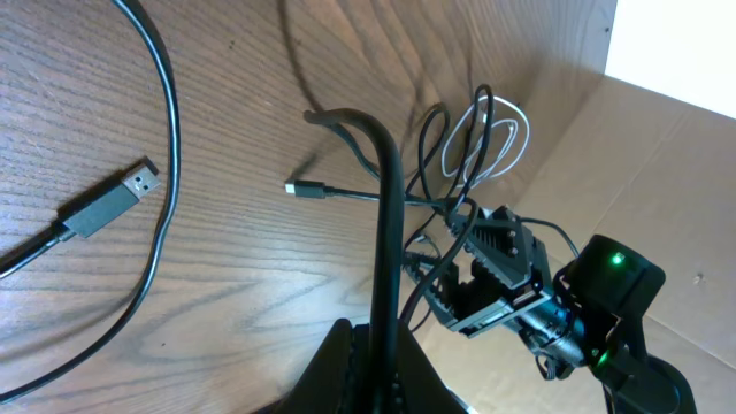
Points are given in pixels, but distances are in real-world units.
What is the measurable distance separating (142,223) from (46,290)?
0.048 metres

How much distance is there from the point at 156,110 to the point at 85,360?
0.140 m

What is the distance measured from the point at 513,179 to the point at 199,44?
0.689m

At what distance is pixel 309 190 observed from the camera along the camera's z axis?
0.864 feet

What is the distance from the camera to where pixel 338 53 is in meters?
0.221

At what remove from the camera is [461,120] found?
40.0cm

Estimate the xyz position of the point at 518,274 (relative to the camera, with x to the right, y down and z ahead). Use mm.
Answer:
(116, 52, 292)

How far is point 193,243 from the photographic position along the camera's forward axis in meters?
0.219

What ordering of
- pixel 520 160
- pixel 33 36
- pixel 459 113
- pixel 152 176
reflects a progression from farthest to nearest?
1. pixel 520 160
2. pixel 459 113
3. pixel 152 176
4. pixel 33 36

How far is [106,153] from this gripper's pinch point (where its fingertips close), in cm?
13.8

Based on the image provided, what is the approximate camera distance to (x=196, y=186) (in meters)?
0.199

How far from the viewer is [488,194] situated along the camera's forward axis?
2.176 ft

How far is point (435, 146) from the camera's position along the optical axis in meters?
0.387

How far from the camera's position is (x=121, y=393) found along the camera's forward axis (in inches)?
9.61

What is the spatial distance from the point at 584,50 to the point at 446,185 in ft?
1.212

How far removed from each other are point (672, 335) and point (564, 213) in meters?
0.313

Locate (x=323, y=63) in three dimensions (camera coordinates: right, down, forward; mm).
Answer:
(-27, -84, 217)

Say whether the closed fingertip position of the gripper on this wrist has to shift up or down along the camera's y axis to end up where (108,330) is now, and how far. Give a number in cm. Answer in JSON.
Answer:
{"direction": "down", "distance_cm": 3.4}

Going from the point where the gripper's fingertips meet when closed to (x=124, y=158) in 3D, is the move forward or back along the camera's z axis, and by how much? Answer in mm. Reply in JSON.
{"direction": "forward", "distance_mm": 67}

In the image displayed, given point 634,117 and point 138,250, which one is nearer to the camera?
point 138,250

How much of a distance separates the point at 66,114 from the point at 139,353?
16.4cm

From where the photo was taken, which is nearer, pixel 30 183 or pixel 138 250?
pixel 30 183

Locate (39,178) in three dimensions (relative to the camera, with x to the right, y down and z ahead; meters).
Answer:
(-0.128, -0.011, 0.143)

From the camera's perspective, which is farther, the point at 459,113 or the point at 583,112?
the point at 583,112

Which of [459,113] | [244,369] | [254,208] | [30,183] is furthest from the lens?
[459,113]

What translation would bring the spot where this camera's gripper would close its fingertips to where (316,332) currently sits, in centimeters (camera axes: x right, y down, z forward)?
(-6.1, 11.0, 33.4)

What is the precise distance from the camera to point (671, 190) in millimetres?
768
